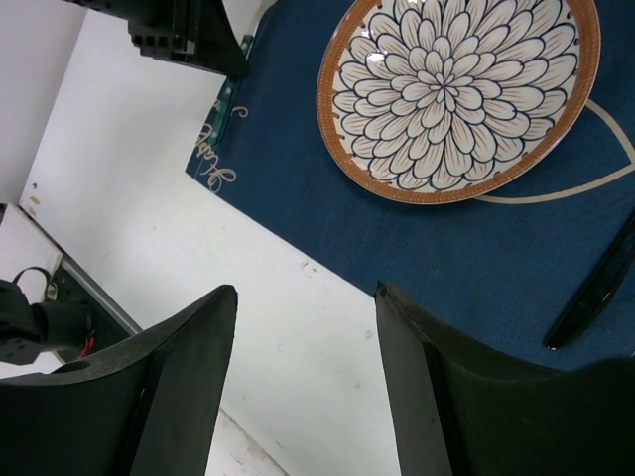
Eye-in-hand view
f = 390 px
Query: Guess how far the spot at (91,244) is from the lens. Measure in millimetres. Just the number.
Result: 546
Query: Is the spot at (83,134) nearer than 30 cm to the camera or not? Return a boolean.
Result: False
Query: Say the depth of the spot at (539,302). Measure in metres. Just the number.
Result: 0.277
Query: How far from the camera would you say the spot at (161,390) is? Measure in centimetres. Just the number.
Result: 7.9
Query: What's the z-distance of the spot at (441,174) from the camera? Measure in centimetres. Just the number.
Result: 30.7
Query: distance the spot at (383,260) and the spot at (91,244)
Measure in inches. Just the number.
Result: 16.9
